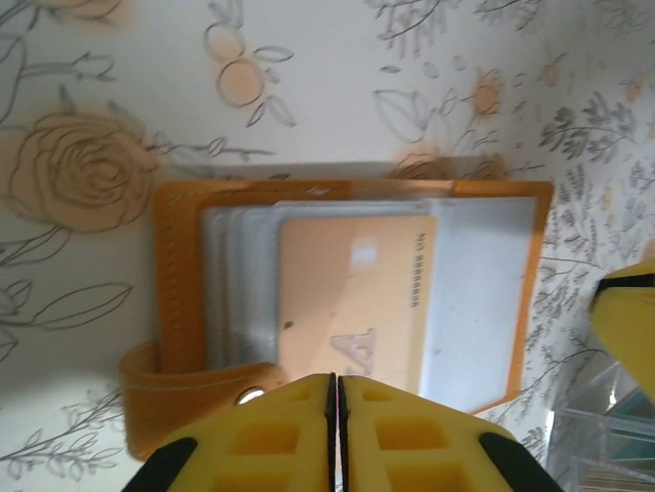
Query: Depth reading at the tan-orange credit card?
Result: Approximately 12.0 cm
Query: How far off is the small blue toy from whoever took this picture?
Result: Small blue toy not visible
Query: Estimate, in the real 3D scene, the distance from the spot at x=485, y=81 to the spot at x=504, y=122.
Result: Approximately 2.1 cm
